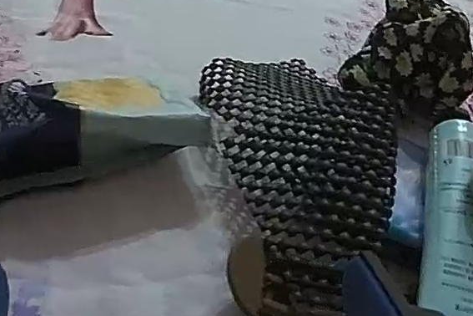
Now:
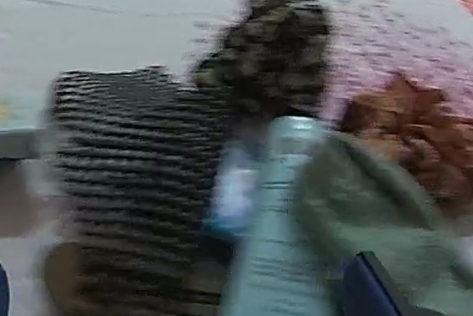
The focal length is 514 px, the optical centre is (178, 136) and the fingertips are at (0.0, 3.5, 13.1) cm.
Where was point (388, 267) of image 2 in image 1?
out of view
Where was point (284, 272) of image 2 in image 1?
[468, 272]
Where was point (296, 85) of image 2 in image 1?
[448, 88]
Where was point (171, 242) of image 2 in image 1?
[353, 240]
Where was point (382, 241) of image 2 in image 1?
out of view
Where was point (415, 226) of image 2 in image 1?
out of view
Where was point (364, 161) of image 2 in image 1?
out of view
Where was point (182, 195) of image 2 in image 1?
[359, 192]
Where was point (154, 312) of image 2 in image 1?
[336, 311]
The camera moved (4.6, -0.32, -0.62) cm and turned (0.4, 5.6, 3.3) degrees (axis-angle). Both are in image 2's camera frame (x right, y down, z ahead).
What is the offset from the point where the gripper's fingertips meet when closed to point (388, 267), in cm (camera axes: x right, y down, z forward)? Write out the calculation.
Same point in image 1: out of view, so can't triangulate
Estimated depth ≈ 14.0 cm
Right of the camera ≈ 6.2 cm
Down from the camera ≈ 3.9 cm
Offset = (right, down, depth) - fingertips = (6.2, 3.9, 14.0) - (0.0, 3.5, 13.1) = (6.2, 0.4, 0.9) cm
Between the fingers? no
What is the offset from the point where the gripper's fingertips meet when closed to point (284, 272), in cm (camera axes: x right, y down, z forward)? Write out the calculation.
Same point in image 1: (468, 272)
Lens distortion: too large to triangulate
Estimated depth ≈ 15.1 cm
Right of the camera ≈ 3.3 cm
Down from the camera ≈ 4.2 cm
Offset = (right, down, depth) - fingertips = (3.3, 4.2, 15.1) - (0.0, 3.5, 13.1) = (3.3, 0.7, 2.0) cm
Between the fingers? no
